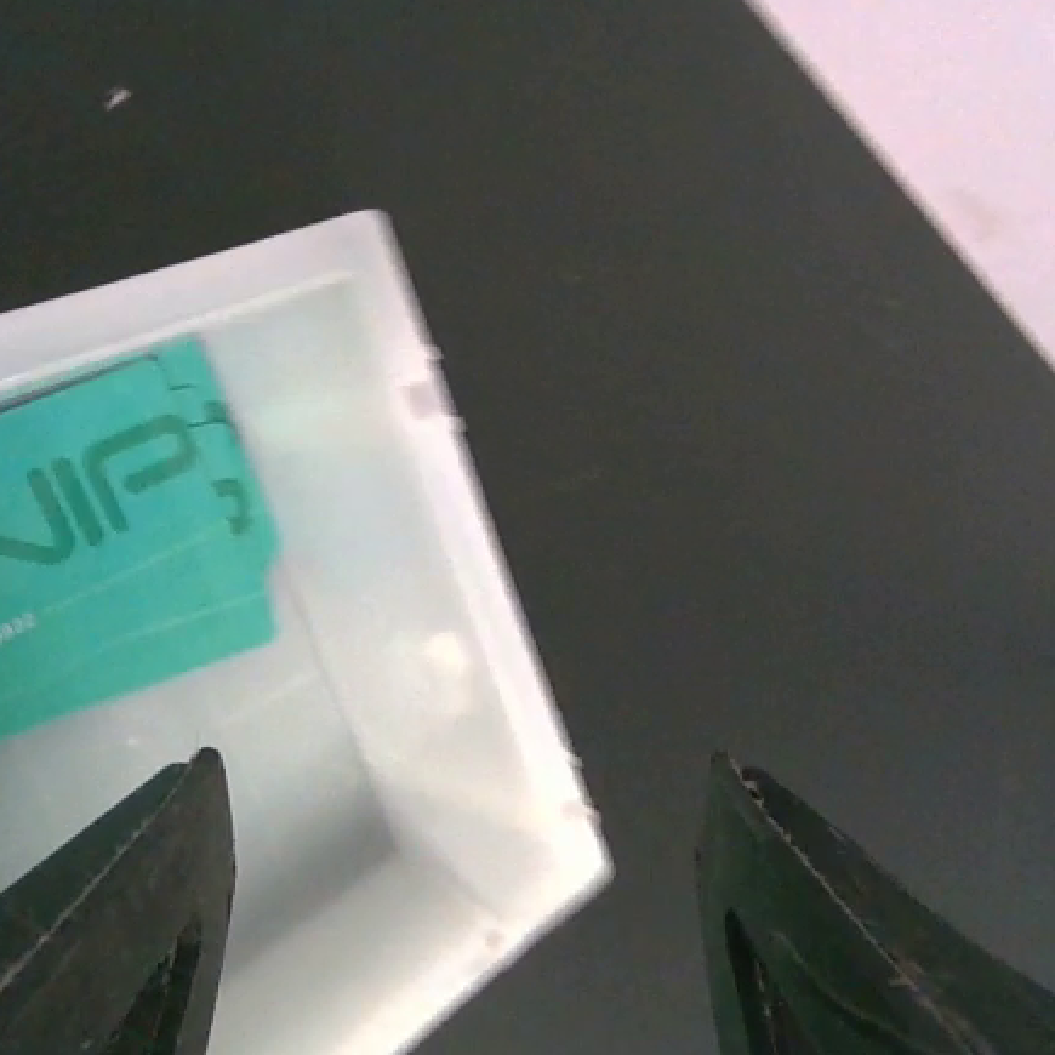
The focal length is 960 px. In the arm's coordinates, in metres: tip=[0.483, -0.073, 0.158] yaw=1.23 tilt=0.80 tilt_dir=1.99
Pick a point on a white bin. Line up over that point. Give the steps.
White bin: pixel (459, 600)
Spot straight below the gripper: (91, 673)
Gap right in the picture ≈ 0.050 m
Gap up in the picture ≈ 0.018 m
Picture right, in the arm's axes = (cos(yaw), sin(yaw)) = (cos(1.23), sin(1.23)) = (0.334, 0.942)
Picture up, in the arm's axes = (-sin(yaw), cos(yaw)) = (-0.942, 0.334)
Move = gap right × picture right + gap up × picture up = 0.050 × (0.334, 0.942) + 0.018 × (-0.942, 0.334) = (0.000, 0.053) m
Target = tip + move = (0.483, -0.073) + (0.000, 0.053) = (0.483, -0.020) m
Distance to move = √(0.000² + 0.053²) = 0.053 m
Lined up to begin with (within 0.02 m)? 0.053 ≥ 0.02, so no
